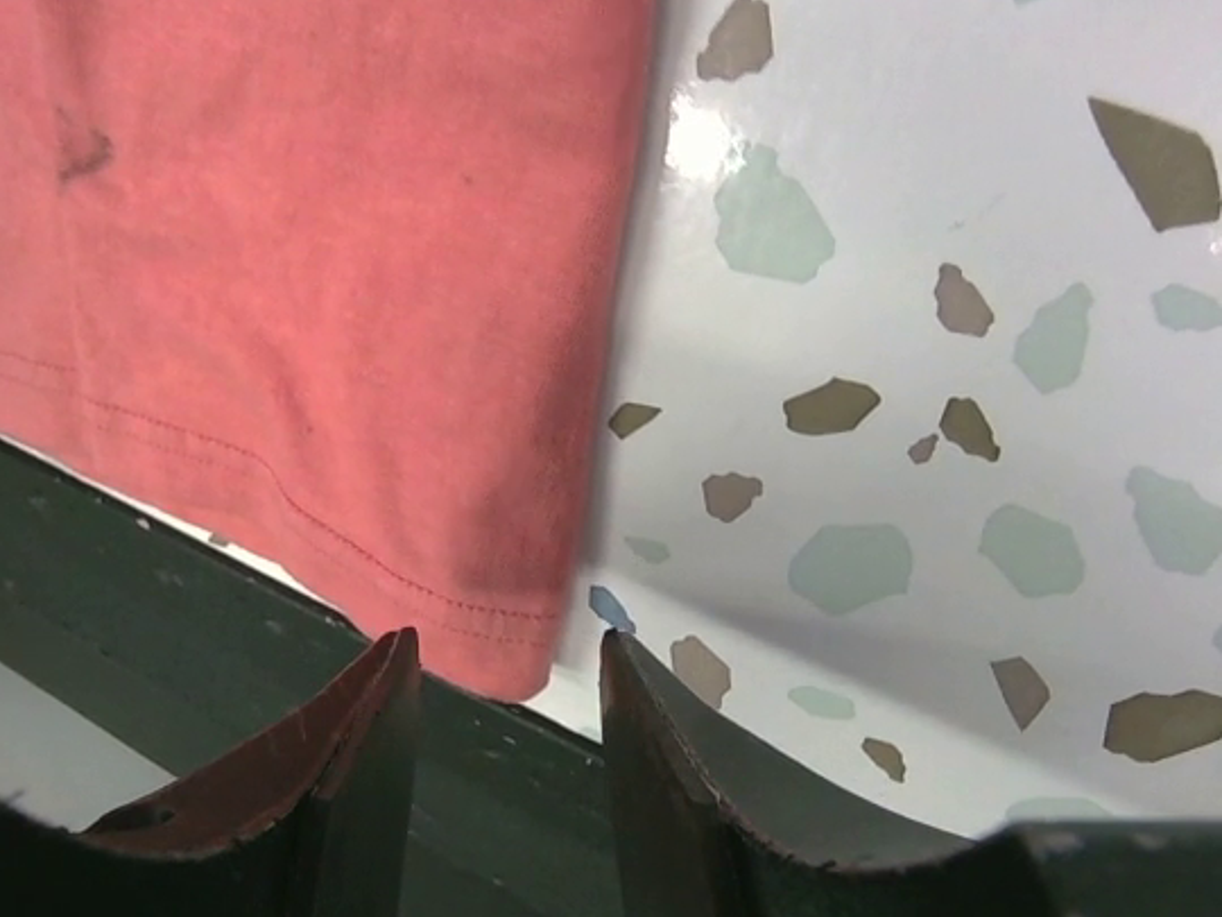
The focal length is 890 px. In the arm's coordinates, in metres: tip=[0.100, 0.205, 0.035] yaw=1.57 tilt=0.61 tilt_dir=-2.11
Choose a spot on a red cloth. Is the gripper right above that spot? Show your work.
Red cloth: pixel (259, 250)
Spot straight below the gripper: (564, 583)
Offset right in the image: about -0.065 m
Offset up in the image: about 0.051 m
Image right, in the arm's axes = (cos(yaw), sin(yaw)) = (cos(1.57), sin(1.57)) = (0.001, 1.000)
Image up, in the arm's axes = (-sin(yaw), cos(yaw)) = (-1.000, 0.001)
Move = offset right * image right + offset up * image up = -0.065 * (0.001, 1.000) + 0.051 * (-1.000, 0.001) = (-0.051, -0.065) m
New position = tip + move = (0.100, 0.205) + (-0.051, -0.065) = (0.049, 0.140) m
Distance to move = sqrt((-0.051)^2 + (-0.065)^2) = 0.083 m
Lined up (within 0.02 m)? 0.083 >= 0.02, so no
